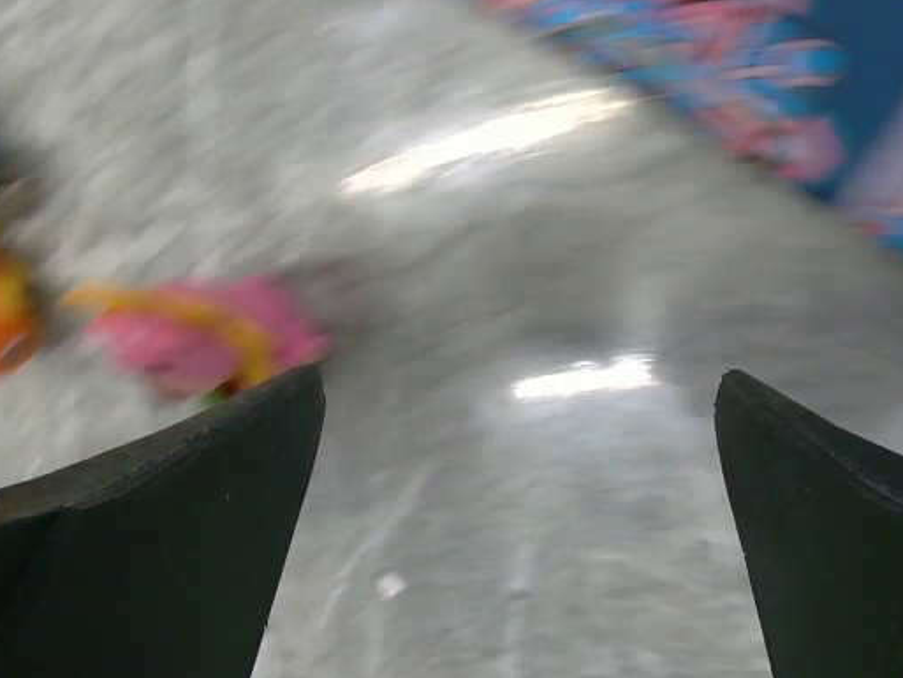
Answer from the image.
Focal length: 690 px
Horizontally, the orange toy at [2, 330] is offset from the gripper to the left.
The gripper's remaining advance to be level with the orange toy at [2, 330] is 0.071m.
